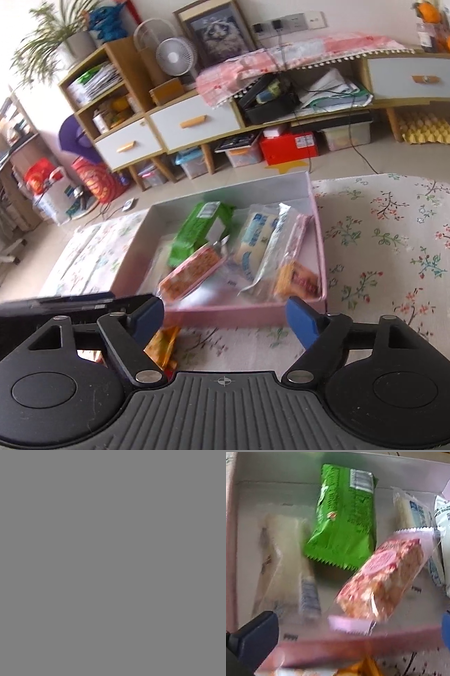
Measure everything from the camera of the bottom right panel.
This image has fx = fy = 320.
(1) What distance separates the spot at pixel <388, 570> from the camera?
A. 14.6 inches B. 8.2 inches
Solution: B. 8.2 inches
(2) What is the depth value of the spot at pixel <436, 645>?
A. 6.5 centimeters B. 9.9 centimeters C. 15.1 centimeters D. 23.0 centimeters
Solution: D. 23.0 centimeters
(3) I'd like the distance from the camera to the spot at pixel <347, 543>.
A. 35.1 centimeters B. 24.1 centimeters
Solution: B. 24.1 centimeters
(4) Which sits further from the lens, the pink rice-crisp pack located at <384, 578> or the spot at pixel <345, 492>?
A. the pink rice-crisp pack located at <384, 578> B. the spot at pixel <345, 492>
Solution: B. the spot at pixel <345, 492>
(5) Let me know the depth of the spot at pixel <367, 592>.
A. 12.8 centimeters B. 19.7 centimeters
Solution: B. 19.7 centimeters
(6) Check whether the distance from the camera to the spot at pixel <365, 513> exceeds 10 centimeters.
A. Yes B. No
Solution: A. Yes
